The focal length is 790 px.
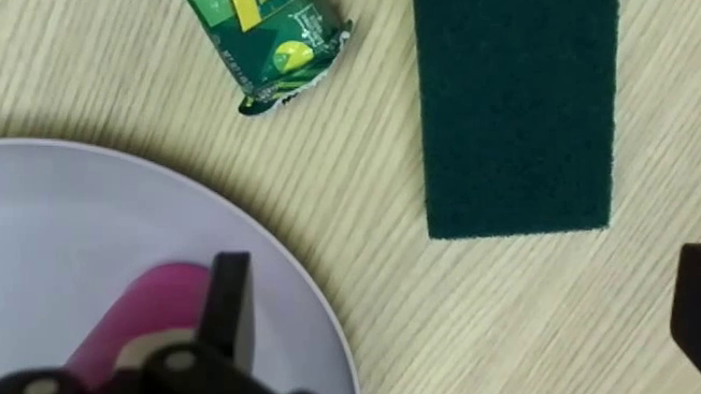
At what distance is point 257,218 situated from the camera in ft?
1.084

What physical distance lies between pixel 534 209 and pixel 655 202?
0.055m

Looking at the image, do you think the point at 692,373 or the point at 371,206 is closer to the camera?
the point at 371,206

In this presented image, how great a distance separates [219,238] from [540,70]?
0.472 feet

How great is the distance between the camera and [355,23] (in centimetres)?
29.8

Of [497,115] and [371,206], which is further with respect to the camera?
[371,206]

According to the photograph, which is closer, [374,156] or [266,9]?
[266,9]

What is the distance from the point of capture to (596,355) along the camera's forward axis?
13.81 inches

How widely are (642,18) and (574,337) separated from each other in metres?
0.137

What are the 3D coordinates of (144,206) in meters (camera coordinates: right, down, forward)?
(-0.085, 0.004, 0.323)

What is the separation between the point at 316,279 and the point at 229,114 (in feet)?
0.267

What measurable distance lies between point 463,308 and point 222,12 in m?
0.163

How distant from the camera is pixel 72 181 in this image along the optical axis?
319 millimetres

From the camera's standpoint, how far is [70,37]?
0.993 ft

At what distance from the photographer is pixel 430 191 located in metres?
0.303

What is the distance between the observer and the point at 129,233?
32.8 centimetres

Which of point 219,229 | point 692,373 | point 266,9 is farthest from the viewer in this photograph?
point 692,373

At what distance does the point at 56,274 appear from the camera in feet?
1.105

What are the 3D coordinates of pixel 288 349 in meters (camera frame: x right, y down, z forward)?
(-0.027, 0.067, 0.344)

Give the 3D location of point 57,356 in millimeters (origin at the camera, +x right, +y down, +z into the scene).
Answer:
(-134, 73, 353)

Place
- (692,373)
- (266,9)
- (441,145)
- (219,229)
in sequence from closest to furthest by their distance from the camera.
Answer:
(266,9) < (441,145) < (219,229) < (692,373)

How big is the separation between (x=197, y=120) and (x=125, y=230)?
5.7cm

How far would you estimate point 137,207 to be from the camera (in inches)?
12.71
